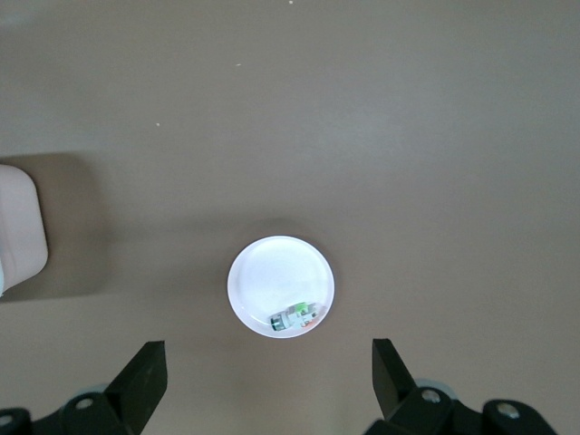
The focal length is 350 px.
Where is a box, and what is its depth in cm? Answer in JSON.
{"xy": [17, 227], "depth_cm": 54.2}
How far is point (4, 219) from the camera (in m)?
0.516
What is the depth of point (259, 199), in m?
0.606
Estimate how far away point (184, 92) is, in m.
0.582
